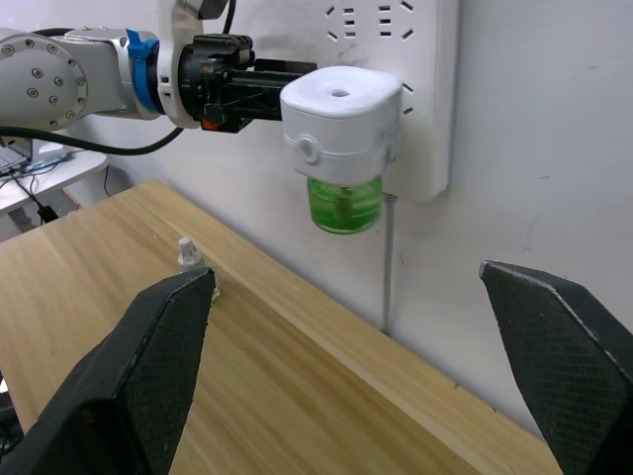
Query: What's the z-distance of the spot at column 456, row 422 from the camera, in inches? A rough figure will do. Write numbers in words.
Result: Thirteen inches.
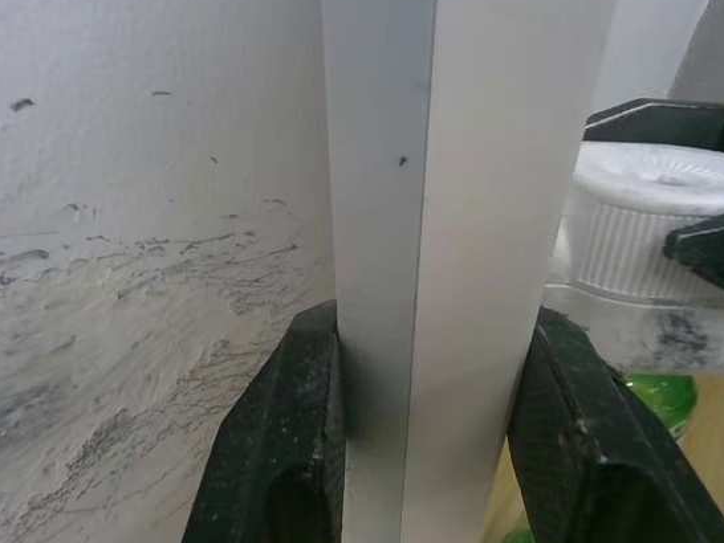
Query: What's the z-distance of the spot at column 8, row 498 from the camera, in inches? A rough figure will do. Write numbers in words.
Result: Seven inches.
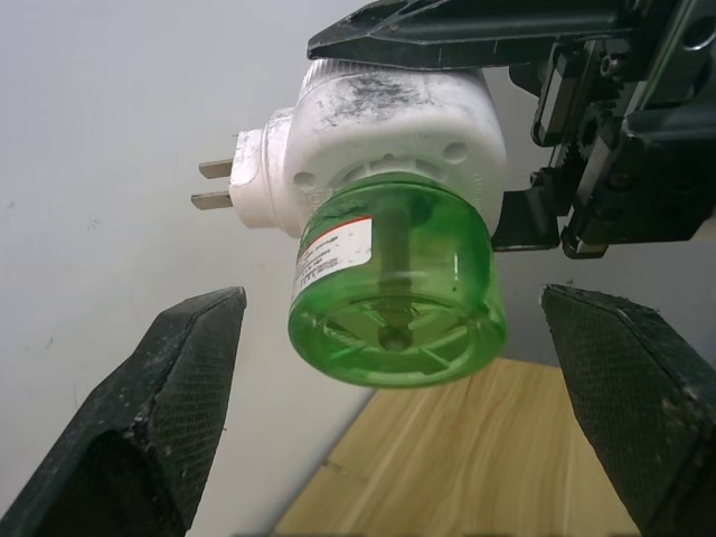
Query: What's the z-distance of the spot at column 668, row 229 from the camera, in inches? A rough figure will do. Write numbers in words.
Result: Four inches.
